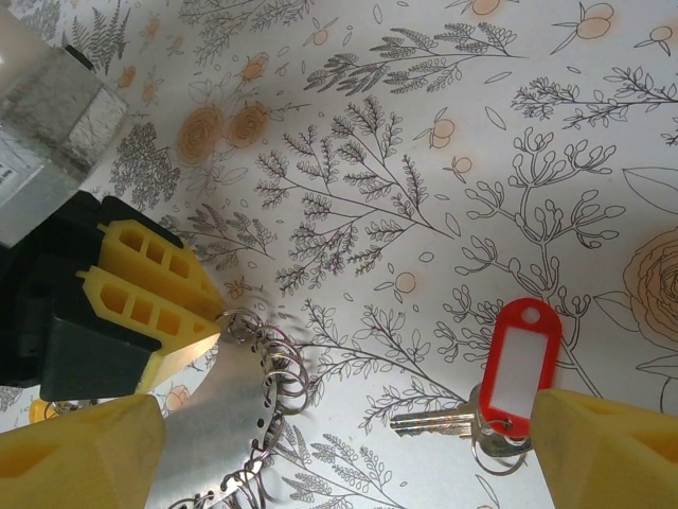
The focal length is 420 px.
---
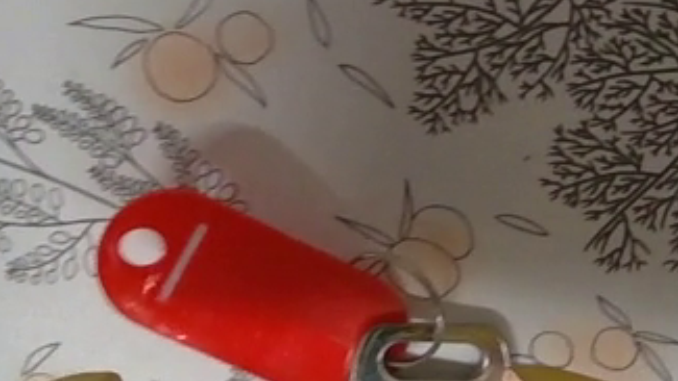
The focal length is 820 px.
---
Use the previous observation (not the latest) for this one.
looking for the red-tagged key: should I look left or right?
right
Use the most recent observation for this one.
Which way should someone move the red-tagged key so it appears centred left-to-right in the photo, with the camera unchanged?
right
